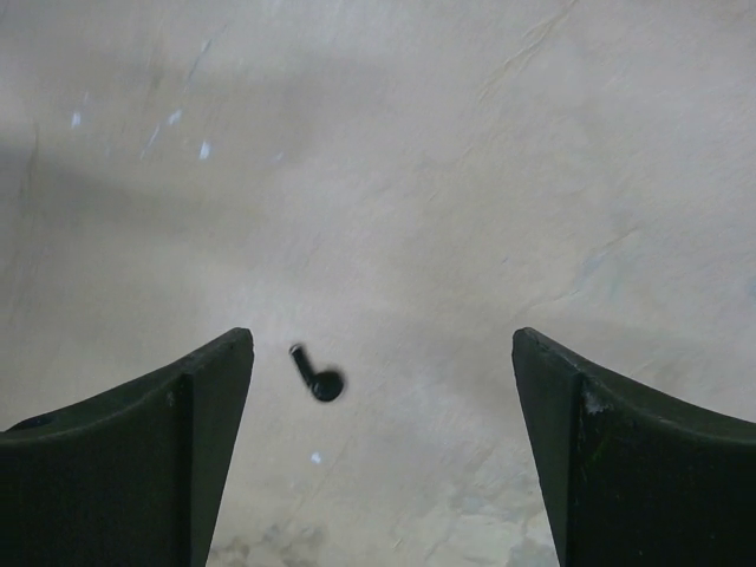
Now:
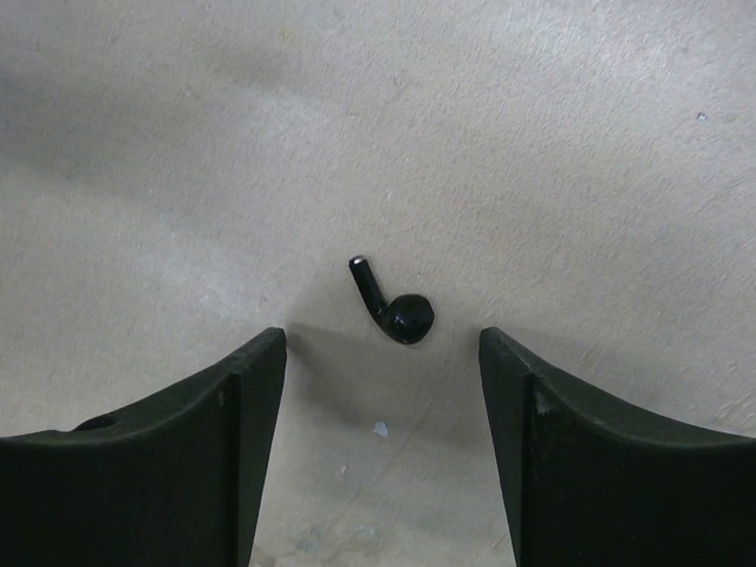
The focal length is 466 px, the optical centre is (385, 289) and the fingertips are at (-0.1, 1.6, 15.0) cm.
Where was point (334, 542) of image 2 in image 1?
[289, 536]
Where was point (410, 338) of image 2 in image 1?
[328, 399]
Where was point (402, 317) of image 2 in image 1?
[321, 386]
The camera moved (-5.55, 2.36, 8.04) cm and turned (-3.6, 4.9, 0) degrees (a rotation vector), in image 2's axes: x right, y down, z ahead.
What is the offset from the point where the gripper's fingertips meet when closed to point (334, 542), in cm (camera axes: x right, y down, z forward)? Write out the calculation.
Match in image 1: (289, 536)
Lens distortion: small
With the camera's turn undone = (289, 536) rotated by (3.6, -4.9, 0) degrees = (250, 504)
Shift in x = 250 - 334 = -84 px
Pixels from centre = 250 - 385 = -135 px
Depth = (focal length * move right - pixels from centre * move ahead) / shift = (466 * (-5.55) - (-135) * 8.04) / (-84) = (-2586.3 - (-1085.4)) / (-84) = -1500.9 / (-84) = 17.9 cm
Right of the camera = (x - centre x) * depth / focal length = (334 - 385) * 17.9 / 466 = -2.0 cm
Down from the camera = (y - centre y) * depth / focal length = (542 - 289) * 17.9 / 466 = 9.7 cm
From the fingertips = (right, down, depth) - fingertips = (-2.0, 9.7, 17.9) - (-0.1, 1.6, 15.0) = (-1.9, 8.1, 2.9) cm
Between the fingers? no
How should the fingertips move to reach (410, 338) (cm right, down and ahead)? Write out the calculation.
Match in image 1: (328, 399)
Lens distortion: small
With the camera's turn undone = (328, 399) rotated by (3.6, -4.9, 0) degrees = (288, 370)
Shift in x = 288 - 410 = -122 px
Pixels from centre = 288 - 385 = -97 px
Depth = (focal length * move right - pixels from centre * move ahead) / shift = (466 * (-5.55) - (-97) * 8.04) / (-122) = (-2586.3 - (-779.88)) / (-122) = -1806.42 / (-122) = 14.8 cm
Right of the camera = (x - centre x) * depth / focal length = (410 - 385) * 14.8 / 466 = 0.8 cm
Down from the camera = (y - centre y) * depth / focal length = (338 - 289) * 14.8 / 466 = 1.6 cm
From the fingertips = (right, down, depth) - fingertips = (0.8, 1.6, 14.8) - (-0.1, 1.6, 15.0) = (0.9, 0.0, -0.2) cm
Between the fingers? yes
